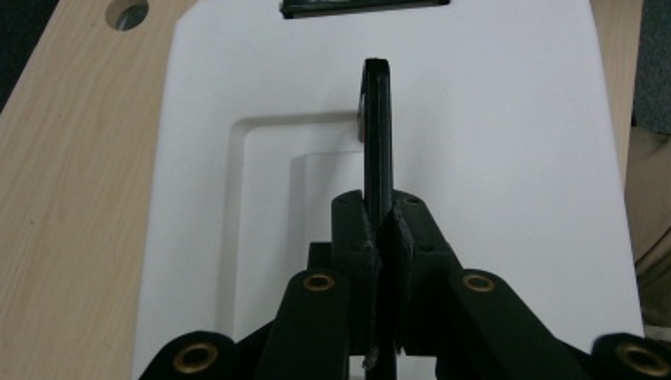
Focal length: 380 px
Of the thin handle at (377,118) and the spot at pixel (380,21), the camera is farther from the spot at pixel (380,21).
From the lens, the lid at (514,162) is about twelve centimetres away.
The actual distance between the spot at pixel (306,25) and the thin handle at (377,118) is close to seven centimetres.
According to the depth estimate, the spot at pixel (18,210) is thirty-seven centimetres from the camera.
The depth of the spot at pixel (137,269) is thirty-four centimetres.
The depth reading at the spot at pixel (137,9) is forty-three centimetres.
